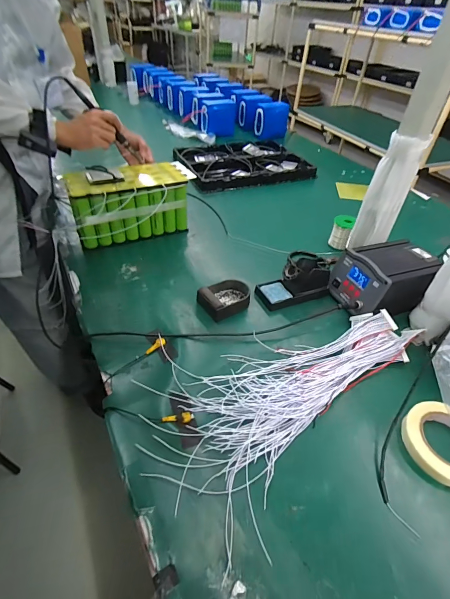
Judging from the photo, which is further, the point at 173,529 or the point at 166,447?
the point at 166,447

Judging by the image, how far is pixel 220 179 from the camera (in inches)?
42.87

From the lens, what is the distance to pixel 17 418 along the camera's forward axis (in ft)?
3.65

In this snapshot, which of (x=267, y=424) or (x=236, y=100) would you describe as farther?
(x=236, y=100)

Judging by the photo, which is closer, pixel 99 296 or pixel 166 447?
pixel 166 447

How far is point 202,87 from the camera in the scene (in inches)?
64.45

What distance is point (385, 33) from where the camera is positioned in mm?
1490

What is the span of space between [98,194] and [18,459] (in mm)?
896

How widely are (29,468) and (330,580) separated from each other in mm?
1058

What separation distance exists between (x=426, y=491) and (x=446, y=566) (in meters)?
0.08

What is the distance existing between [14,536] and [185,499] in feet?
2.99

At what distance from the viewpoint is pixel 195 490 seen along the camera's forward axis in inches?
15.94

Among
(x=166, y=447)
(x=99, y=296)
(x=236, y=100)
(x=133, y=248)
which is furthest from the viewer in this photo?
(x=236, y=100)

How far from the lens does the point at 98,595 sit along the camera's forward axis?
978 millimetres

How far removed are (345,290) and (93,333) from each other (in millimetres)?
505

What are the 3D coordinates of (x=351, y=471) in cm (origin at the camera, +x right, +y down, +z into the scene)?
(17.2, 23.3, 43.8)

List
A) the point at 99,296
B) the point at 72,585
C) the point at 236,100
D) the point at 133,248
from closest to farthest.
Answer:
the point at 99,296, the point at 133,248, the point at 72,585, the point at 236,100

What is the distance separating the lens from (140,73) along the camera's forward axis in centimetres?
187.5

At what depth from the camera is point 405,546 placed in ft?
1.25

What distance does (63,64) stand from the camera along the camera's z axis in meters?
0.86

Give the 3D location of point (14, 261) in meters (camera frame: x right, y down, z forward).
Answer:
(-0.578, -0.105, 0.888)

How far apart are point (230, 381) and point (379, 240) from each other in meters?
0.45

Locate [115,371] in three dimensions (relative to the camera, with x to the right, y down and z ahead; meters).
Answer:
(-0.184, 0.120, 0.544)
